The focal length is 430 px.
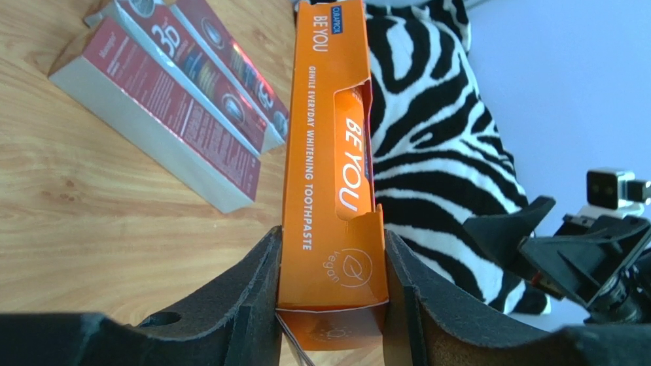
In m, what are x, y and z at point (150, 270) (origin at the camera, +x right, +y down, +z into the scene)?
(-0.138, 0.070, 0.338)

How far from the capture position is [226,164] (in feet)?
1.321

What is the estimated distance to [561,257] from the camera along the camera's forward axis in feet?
1.225

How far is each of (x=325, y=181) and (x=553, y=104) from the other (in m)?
0.854

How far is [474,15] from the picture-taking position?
932 millimetres

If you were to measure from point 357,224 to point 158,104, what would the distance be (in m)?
0.273

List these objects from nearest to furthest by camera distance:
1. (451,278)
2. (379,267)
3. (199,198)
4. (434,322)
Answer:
(434,322)
(379,267)
(199,198)
(451,278)

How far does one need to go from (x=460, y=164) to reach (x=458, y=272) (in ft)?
0.612

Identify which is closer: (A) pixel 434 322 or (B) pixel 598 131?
(A) pixel 434 322

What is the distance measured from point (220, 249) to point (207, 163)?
0.298 ft

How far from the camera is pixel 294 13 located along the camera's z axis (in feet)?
2.667

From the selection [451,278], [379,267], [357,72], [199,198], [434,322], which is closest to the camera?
[434,322]

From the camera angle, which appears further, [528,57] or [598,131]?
[528,57]

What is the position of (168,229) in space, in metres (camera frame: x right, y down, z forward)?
(-0.135, 0.040, 0.368)

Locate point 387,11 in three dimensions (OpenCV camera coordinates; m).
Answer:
(0.131, -0.366, 0.902)

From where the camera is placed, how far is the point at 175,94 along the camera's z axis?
37.1cm

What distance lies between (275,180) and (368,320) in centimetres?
44.2

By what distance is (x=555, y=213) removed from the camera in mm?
822

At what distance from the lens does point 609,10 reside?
81.2cm

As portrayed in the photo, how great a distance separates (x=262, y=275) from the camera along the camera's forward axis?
0.100m

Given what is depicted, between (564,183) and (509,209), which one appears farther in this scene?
(564,183)

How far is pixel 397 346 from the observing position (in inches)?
4.03

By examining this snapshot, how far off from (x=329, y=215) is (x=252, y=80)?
39.7cm
